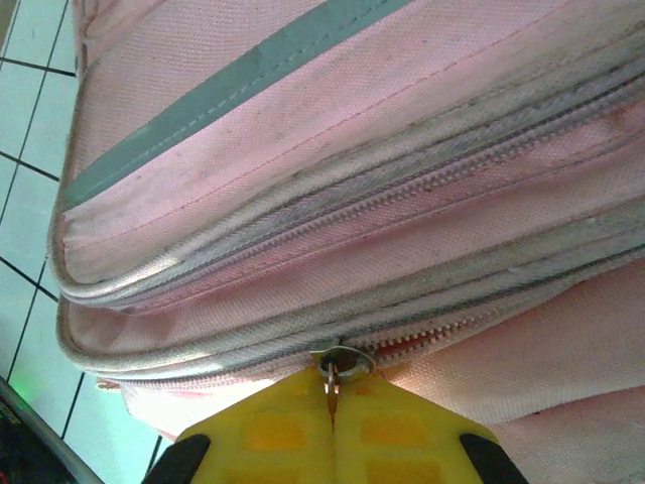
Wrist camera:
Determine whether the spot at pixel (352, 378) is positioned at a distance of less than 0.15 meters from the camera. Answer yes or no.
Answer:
yes
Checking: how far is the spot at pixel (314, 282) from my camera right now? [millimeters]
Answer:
88
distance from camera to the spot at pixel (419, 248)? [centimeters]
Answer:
8.1
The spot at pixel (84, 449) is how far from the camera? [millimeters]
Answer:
317
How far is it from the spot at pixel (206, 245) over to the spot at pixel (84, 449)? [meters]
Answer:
0.317
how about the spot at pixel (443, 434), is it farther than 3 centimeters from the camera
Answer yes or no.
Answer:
yes
